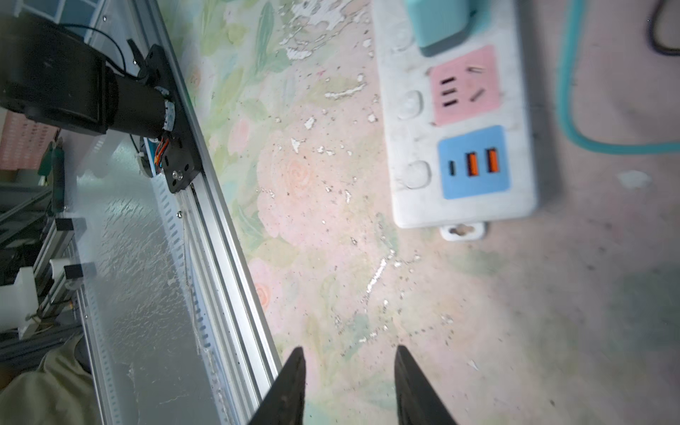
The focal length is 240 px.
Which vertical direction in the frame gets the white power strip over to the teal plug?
up
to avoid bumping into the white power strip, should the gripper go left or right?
left
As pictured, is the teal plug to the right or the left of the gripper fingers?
right
